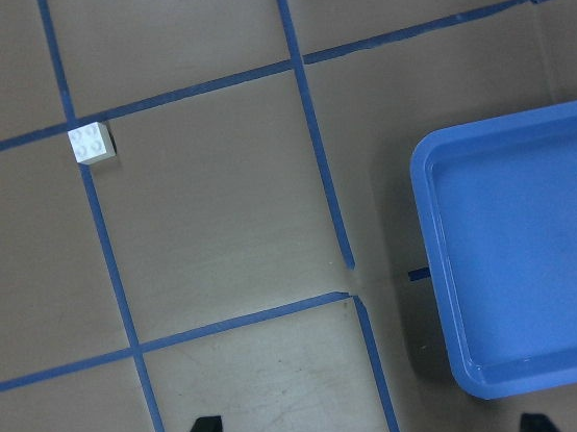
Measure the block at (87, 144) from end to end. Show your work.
Real span ≈ 3.8 cm
Edge pixels: (73, 149), (110, 137)
Span in pixels = √((110 − 73)² + (149 − 137)²) = 39 px
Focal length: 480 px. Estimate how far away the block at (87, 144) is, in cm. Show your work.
Distance from the camera = focal length × real span / span in pixels = 480 × 3.8 / 39 = 46.8 cm
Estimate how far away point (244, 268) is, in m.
0.493
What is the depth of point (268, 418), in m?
0.502
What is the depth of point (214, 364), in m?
0.501
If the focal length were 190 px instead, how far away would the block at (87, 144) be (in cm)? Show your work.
Distance from the camera = focal length × real span / span in pixels = 190 × 3.8 / 39 = 18.5 cm
